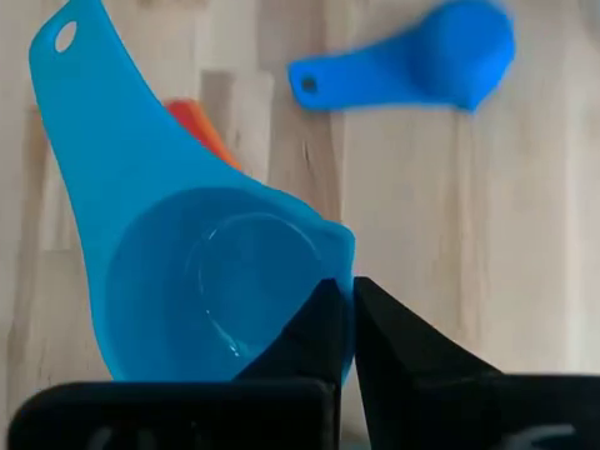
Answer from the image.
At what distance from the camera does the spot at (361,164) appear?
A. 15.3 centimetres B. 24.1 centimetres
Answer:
B.
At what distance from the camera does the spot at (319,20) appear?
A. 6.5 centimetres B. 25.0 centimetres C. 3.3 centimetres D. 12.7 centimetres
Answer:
B.
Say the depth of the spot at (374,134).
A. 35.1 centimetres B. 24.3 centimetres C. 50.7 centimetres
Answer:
B.
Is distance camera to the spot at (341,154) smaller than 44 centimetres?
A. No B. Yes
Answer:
B.
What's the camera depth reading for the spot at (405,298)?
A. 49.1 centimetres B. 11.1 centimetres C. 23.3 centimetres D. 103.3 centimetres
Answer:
C.
